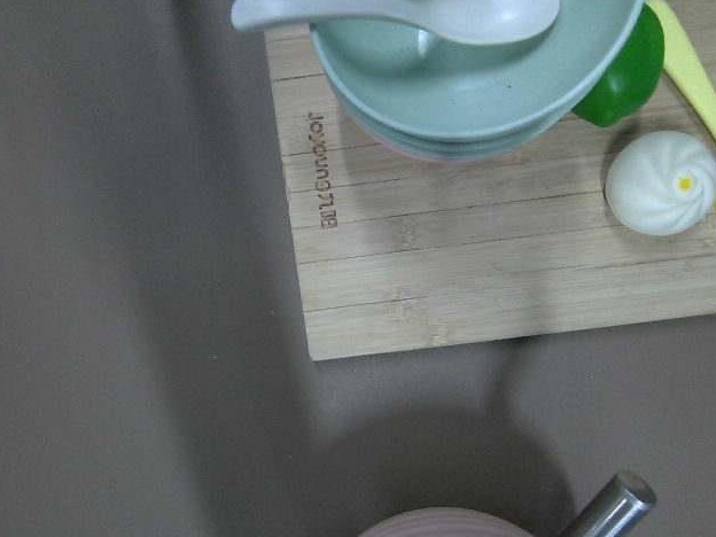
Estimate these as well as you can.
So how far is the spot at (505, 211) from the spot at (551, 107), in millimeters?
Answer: That's roughly 130 mm.
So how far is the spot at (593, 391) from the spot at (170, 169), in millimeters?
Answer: That's roughly 316 mm.
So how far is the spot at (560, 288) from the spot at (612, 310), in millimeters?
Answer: That's roughly 36 mm.
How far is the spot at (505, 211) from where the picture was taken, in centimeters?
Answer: 32.7 cm.
